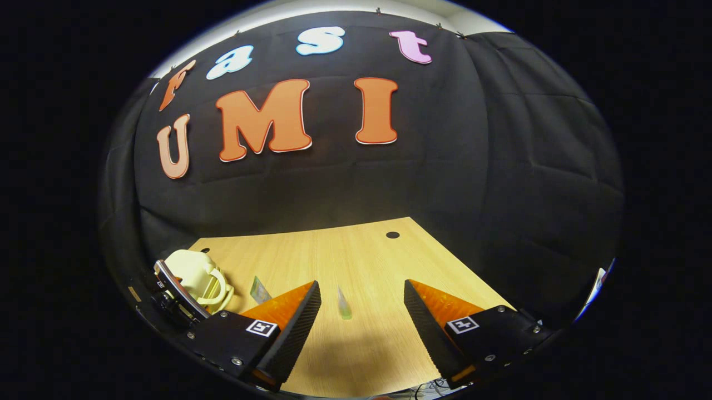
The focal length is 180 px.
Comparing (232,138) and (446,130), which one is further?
(446,130)

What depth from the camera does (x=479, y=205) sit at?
1.869 ft

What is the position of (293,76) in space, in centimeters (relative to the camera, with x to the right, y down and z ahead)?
(-20.6, -48.7, 41.6)

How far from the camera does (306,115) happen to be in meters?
0.491

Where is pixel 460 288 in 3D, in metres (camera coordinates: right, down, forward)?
(0.254, 0.229, 0.333)

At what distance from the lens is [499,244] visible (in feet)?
1.618

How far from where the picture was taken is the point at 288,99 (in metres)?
0.454

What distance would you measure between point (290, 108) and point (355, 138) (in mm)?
252

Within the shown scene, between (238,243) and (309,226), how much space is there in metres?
0.330

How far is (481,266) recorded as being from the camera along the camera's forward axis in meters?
0.579

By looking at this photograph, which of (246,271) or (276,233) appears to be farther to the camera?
(276,233)

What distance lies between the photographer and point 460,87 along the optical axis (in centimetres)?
46.0

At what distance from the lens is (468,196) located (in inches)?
23.88

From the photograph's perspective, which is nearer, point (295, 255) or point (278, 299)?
point (278, 299)

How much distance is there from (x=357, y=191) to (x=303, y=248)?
29.9 centimetres

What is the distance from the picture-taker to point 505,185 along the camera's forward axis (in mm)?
439

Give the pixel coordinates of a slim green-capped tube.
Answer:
(344, 305)

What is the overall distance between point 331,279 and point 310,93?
0.639 meters
